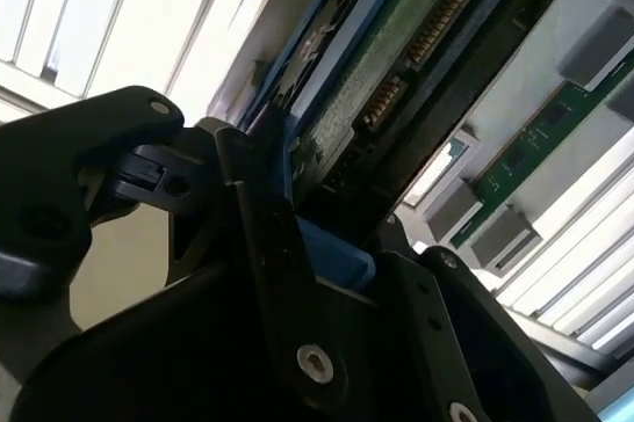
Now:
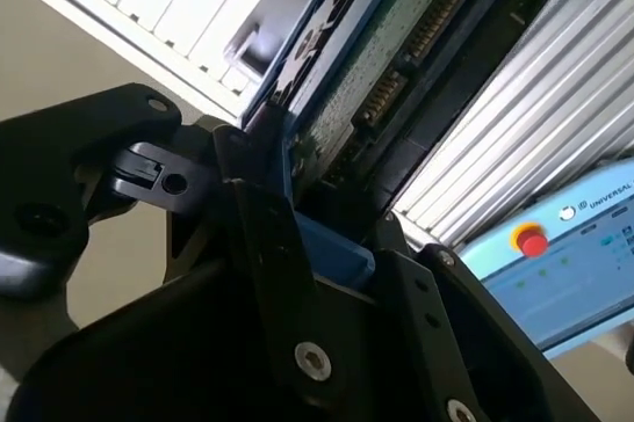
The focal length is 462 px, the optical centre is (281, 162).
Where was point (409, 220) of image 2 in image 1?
[538, 327]
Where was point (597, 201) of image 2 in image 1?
out of view
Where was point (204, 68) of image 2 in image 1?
hidden
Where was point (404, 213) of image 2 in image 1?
[530, 318]
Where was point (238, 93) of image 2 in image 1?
hidden
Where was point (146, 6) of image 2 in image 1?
[61, 57]
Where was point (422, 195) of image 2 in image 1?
[560, 292]
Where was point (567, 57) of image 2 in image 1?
out of view
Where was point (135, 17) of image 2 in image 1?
[49, 77]
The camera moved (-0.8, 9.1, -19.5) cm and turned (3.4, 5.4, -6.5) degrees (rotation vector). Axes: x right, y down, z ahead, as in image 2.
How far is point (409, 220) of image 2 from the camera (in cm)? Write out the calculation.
Match in image 1: (538, 327)
Lens distortion: small
Corrected for the turn = (538, 327) rotated by (-3.4, -5.4, 6.5) degrees = (468, 376)
Parallax in y = 376 − 220 = 156 px
Pixels from centre = 376 − 162 = 214 px
Depth = (focal length × move down − pixels from centre × move ahead) ÷ parallax = (462 × 9.1 − 214 × (-19.5)) ÷ 156 = (4204.2 − (-4173)) ÷ 156 = 8377.2 ÷ 156 = 53.7 cm
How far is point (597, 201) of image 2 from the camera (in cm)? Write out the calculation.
Match in image 1: out of view, so can't triangulate
Depth ≈ 48.4 cm
